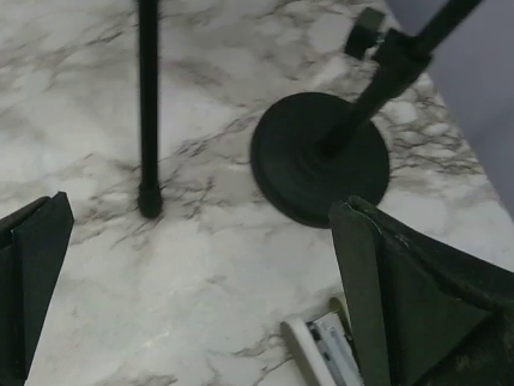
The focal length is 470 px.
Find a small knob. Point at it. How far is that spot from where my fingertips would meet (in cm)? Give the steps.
Where the fingertips would meet: pixel (202, 210), depth ≈ 14.9 cm
Small knob: pixel (364, 36), depth ≈ 24.7 cm
Ahead = object depth - fingertip depth = 24.7 - 14.9 = 9.8 cm
Right of the fingertips ≈ 8.2 cm
Down from the fingertips ≈ -7.9 cm
Total distance = sqrt(ahead^2 + right^2 + down^2) = sqrt(9.8^2 + 8.2^2 + (-7.9)^2) = 15.0 cm
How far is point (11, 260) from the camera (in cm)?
10.8
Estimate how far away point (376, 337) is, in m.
0.111
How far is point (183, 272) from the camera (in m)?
0.324
